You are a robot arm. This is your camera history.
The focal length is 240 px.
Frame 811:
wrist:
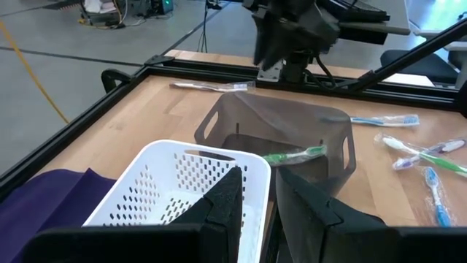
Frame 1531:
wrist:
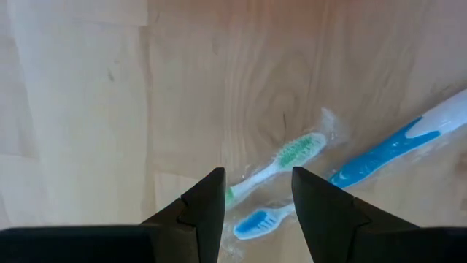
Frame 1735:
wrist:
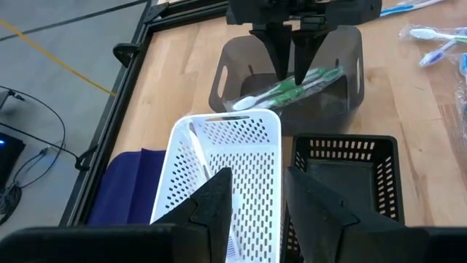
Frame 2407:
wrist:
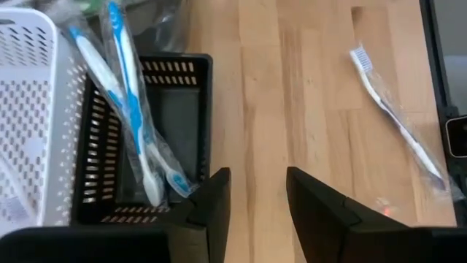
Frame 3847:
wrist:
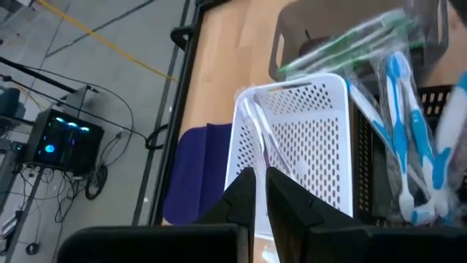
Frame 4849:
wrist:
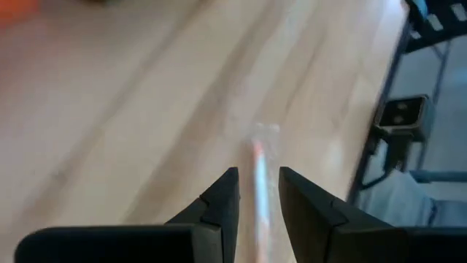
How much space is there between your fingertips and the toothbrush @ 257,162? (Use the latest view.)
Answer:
About 8.5 cm
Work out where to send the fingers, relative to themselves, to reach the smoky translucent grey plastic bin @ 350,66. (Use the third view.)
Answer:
15.8 cm right, 3.1 cm up and 26.2 cm forward
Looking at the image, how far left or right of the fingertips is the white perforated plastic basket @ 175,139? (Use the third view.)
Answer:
9.2 cm left
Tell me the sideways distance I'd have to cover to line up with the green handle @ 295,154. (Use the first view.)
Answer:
8.4 cm right
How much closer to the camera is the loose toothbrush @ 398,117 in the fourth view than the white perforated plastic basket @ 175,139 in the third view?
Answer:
5.1 cm
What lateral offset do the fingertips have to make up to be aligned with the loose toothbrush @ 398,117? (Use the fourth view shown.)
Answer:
17.6 cm right
